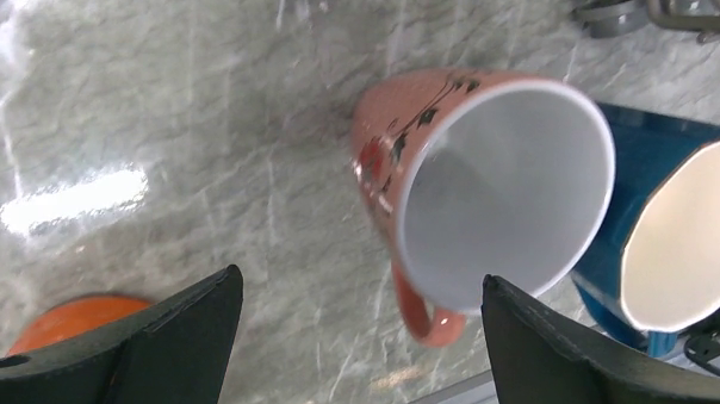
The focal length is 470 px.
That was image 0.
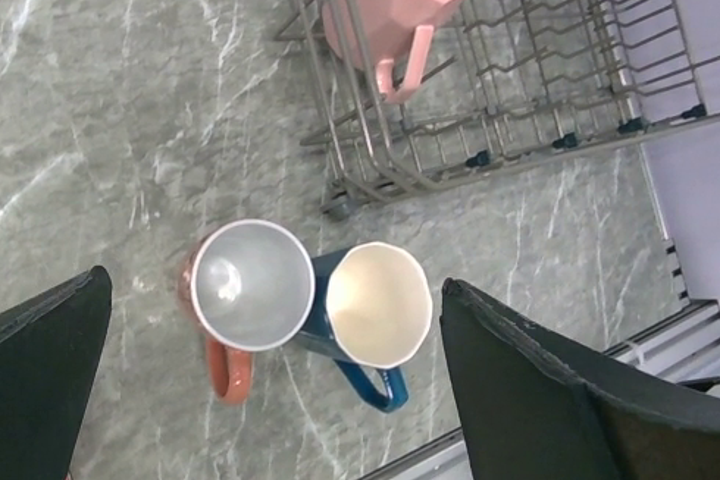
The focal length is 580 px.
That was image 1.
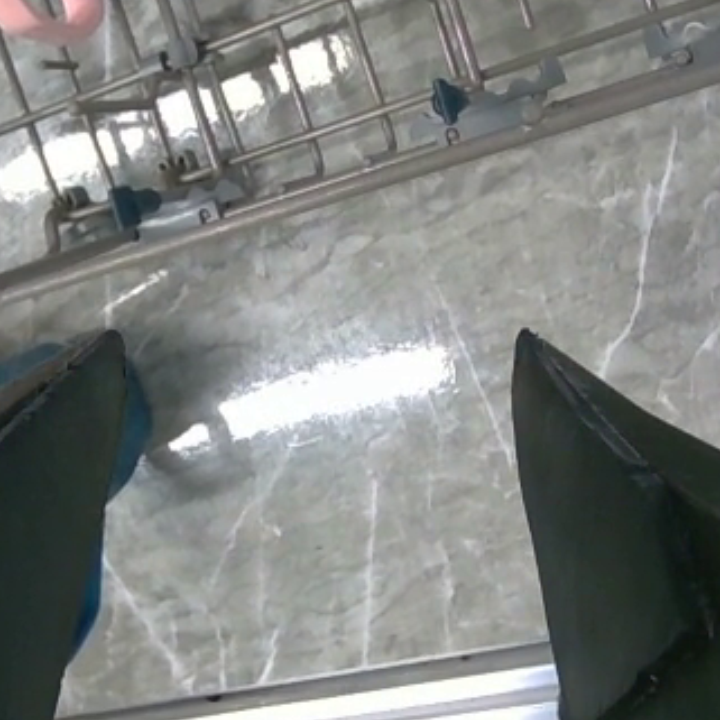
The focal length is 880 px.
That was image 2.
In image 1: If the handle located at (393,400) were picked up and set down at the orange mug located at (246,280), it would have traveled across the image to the left.
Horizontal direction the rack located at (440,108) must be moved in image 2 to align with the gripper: left.
